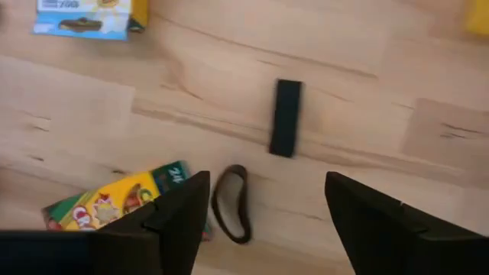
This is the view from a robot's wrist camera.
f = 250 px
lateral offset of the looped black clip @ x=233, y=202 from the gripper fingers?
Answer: 2.0 cm to the left
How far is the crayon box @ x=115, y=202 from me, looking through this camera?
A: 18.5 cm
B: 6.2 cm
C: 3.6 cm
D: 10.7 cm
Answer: A
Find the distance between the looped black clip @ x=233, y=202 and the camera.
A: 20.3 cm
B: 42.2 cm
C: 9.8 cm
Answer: A
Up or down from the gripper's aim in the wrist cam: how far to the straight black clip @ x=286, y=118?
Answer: 0.4 cm up
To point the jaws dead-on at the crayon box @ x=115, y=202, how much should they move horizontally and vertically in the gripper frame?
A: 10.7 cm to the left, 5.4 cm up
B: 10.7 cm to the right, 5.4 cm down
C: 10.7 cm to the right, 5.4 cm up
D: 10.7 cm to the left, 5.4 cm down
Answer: D
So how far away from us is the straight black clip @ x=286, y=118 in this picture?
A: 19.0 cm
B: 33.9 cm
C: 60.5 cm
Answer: A
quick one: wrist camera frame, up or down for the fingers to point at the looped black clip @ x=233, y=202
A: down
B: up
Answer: A
